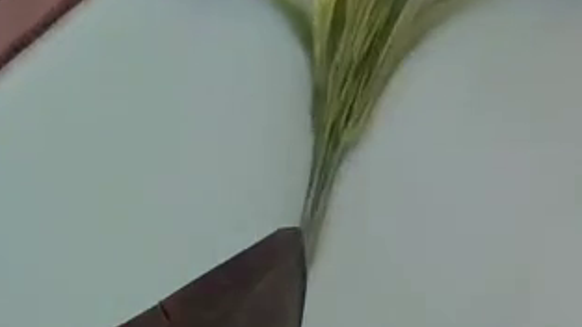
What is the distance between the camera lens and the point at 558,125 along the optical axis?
0.20 metres

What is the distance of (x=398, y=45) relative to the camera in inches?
9.31

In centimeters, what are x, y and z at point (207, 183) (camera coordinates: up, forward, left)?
(-0.7, 22.0, 2.8)

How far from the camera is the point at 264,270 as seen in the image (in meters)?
0.09

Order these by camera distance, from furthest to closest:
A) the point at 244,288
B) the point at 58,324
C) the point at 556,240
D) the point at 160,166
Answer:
1. the point at 160,166
2. the point at 58,324
3. the point at 556,240
4. the point at 244,288

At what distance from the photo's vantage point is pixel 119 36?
0.29 metres

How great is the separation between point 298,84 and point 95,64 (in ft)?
0.31

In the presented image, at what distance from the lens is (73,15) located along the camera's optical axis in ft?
1.00

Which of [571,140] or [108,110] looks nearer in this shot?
[571,140]

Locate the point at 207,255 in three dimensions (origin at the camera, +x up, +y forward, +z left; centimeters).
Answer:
(-2.9, 20.1, 2.6)

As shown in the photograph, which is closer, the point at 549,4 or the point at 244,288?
the point at 244,288

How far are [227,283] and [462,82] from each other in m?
0.16

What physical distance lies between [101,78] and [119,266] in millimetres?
97

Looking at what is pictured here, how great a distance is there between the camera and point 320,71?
0.23 metres

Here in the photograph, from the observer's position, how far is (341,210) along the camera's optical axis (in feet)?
0.65

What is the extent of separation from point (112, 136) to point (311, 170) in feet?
0.27

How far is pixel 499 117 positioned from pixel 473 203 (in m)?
0.04

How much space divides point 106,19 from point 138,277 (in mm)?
144

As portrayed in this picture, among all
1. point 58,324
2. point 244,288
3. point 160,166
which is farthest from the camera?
point 160,166

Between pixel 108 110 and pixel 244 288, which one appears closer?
pixel 244 288

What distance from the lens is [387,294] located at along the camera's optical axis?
0.580ft

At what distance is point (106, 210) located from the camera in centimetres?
22.3

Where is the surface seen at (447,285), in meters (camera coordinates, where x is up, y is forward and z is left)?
(-0.036, 0.174, -0.046)
